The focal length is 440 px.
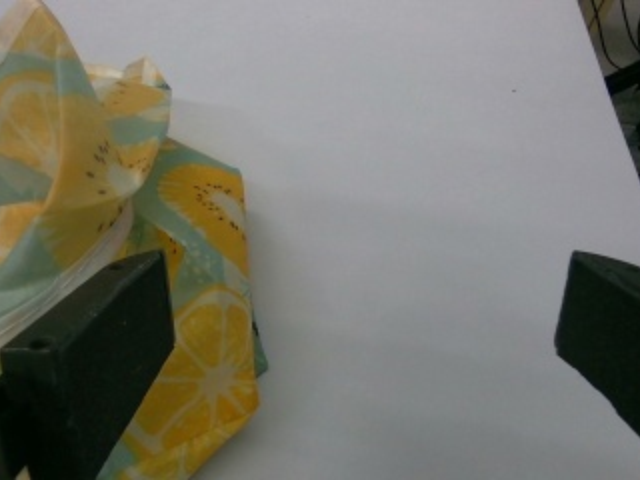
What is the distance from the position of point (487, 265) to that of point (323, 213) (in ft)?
0.242

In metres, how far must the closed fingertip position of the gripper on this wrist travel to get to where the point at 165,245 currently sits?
0.052

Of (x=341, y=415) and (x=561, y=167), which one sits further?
(x=561, y=167)

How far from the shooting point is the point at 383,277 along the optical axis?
177 mm

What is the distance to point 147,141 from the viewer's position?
0.409 feet

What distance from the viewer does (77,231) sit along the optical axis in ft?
0.309

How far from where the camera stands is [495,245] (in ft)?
0.614

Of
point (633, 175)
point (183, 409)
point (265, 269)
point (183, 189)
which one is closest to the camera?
point (183, 409)

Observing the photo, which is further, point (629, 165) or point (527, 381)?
point (629, 165)

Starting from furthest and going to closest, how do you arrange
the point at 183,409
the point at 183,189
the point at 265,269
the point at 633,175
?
the point at 633,175
the point at 265,269
the point at 183,189
the point at 183,409

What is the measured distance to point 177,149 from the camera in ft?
0.518

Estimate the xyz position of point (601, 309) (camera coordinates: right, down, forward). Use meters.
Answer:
(0.055, 0.013, 0.083)

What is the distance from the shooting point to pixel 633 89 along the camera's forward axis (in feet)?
4.124

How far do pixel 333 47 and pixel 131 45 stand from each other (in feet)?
0.417

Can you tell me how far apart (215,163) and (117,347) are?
10.5 centimetres

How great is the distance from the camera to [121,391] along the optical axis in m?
0.071

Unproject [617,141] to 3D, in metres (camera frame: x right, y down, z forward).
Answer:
(0.159, -0.053, 0.228)

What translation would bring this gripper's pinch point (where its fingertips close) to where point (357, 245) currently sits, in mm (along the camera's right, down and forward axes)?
(6, -4, 73)

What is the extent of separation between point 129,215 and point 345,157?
127 millimetres

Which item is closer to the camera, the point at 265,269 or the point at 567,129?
the point at 265,269

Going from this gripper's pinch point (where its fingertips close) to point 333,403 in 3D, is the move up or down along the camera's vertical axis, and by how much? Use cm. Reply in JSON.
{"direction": "down", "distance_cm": 4.9}

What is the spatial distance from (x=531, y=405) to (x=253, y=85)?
0.687ft

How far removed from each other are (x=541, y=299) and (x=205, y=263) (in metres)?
0.133

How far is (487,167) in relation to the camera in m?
0.214

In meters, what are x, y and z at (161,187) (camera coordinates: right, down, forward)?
(-0.049, -0.016, 0.134)

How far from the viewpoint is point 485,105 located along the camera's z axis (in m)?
0.242

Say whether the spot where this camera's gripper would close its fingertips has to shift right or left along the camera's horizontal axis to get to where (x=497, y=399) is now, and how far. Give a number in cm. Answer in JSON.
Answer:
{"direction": "right", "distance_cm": 5.1}
